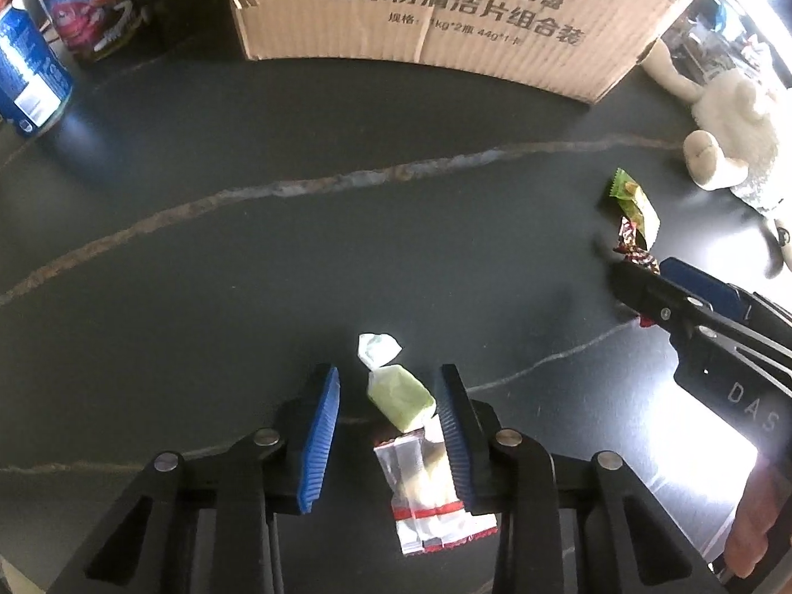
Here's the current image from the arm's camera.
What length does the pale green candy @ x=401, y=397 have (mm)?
I make the pale green candy @ x=401, y=397 about 28 mm.
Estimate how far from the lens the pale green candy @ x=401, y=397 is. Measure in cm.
Roughly 12.4 cm from the viewpoint.
